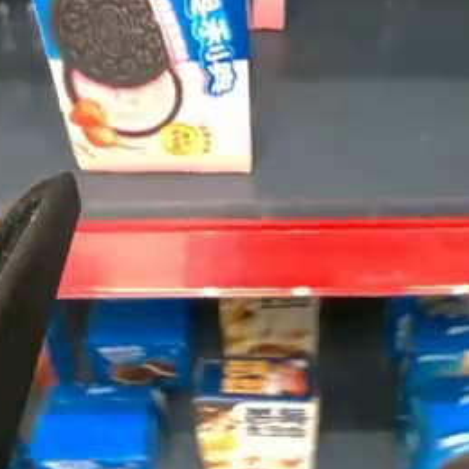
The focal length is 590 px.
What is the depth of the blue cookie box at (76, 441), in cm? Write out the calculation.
True size ≈ 11.8 cm
Edges: (33, 439), (157, 445)
Size in pixels = √((157 - 33)² + (445 - 439)²) = 124 px
Depth = focal length · true size / size in pixels = 590 · 11.8 / 124 = 56.1 cm
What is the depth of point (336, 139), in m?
0.347
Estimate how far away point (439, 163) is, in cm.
32.9
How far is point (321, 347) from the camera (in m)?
0.720
